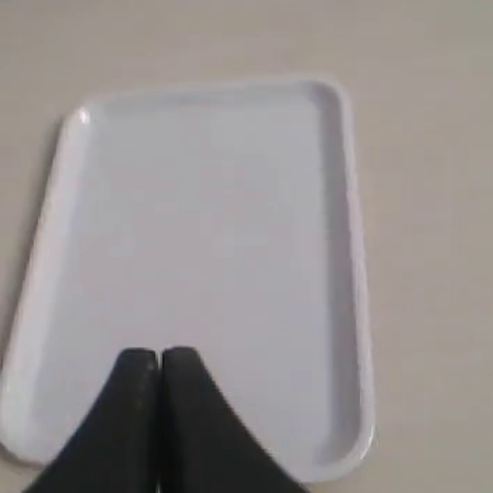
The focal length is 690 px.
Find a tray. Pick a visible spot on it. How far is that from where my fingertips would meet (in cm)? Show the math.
Where the fingertips would meet: at (162, 402), depth ≈ 12.0 cm
Tray: at (200, 224), depth ≈ 42.9 cm
Forward = object depth − fingertip depth = 42.9 − 12.0 = 30.9 cm
Right of the fingertips ≈ 2.8 cm
Down from the fingertips ≈ -2.3 cm
Distance = √(forward² + right² + down²) = √(30.9² + 2.8² + (-2.3)²) = 31.1 cm
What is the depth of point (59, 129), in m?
0.527
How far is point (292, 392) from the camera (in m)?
0.351
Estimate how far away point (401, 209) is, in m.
0.400
